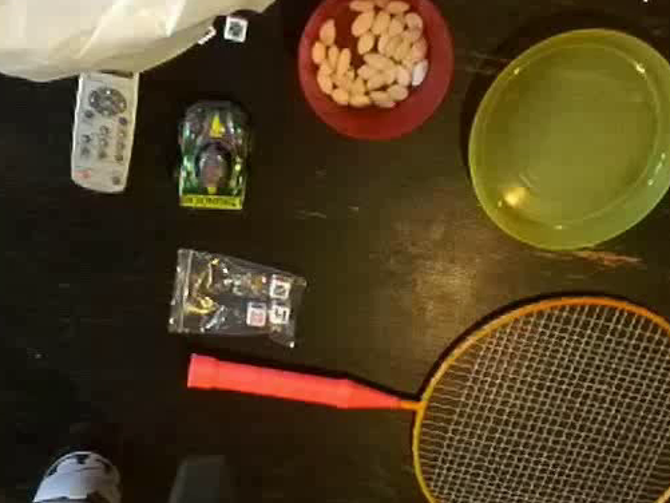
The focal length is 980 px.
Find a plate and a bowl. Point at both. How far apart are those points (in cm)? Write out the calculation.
Plate: pixel (575, 157), depth ≈ 84.6 cm
Bowl: pixel (373, 123), depth ≈ 82.0 cm
Gap across the image ≈ 17.7 cm
Depth gap = 84.6 - 82.0 = 2.6 cm
Distance = √(gap across the image² + depth gap²) = √(17.7² + 2.6²) = 17.9 cm
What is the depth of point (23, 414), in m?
0.948
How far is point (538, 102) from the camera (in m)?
0.821
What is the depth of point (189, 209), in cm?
85.5
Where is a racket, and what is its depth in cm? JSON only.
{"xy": [556, 411], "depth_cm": 97.2}
